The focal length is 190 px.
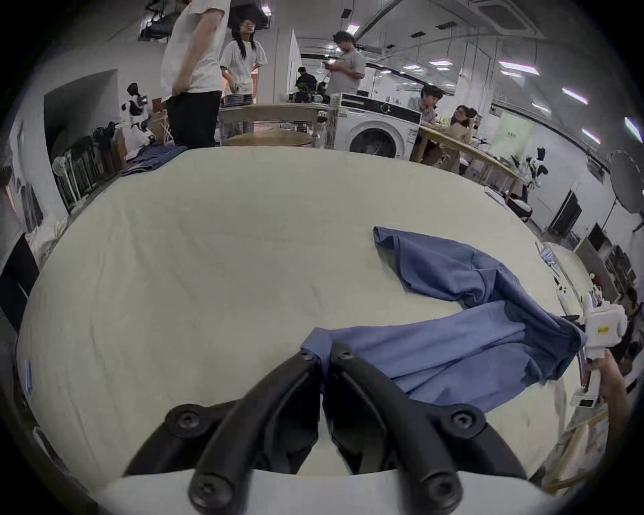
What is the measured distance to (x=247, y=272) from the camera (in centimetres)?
24.3

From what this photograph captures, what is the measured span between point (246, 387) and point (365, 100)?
139.4 centimetres

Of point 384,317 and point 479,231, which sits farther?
point 479,231

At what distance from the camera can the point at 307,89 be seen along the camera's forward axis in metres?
1.797

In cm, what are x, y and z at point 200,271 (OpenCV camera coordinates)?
(-17.0, 1.8, 23.2)

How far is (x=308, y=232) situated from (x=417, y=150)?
4.757 feet

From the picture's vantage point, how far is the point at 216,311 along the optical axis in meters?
0.198

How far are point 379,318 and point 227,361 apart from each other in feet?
0.590

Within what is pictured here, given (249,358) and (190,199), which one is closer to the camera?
(249,358)

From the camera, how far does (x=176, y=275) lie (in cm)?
22.0

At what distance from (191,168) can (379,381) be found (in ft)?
2.341

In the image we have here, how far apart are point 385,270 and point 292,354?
177 mm

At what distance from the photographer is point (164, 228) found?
281mm

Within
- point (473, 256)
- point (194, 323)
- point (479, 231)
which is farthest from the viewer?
point (479, 231)

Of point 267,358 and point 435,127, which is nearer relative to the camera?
point 267,358

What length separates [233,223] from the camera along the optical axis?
310 mm

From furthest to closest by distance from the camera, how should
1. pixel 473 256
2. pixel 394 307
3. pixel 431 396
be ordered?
pixel 473 256, pixel 394 307, pixel 431 396

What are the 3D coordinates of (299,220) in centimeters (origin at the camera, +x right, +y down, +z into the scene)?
(-4.1, -6.7, 33.4)

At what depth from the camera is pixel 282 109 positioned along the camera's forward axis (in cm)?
99.2

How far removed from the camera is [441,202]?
498mm

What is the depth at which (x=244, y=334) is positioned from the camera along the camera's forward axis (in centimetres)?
18.6

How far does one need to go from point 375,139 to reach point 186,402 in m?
1.499

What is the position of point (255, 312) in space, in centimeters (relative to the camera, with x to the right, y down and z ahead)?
(-7.8, 6.3, 20.6)
